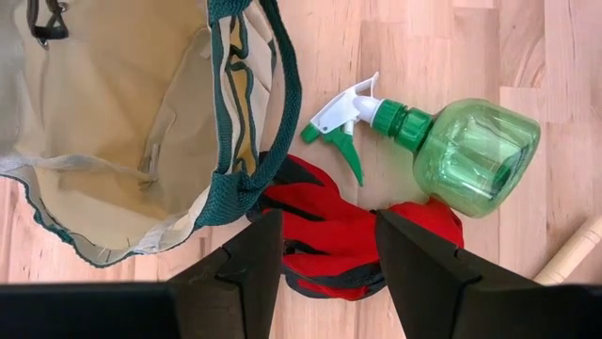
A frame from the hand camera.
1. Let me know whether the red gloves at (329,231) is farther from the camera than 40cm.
no
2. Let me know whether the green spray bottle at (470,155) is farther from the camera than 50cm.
no
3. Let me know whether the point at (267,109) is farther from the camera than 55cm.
no
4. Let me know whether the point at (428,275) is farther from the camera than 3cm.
yes
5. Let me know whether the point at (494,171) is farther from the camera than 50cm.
no
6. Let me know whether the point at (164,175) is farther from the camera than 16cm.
yes
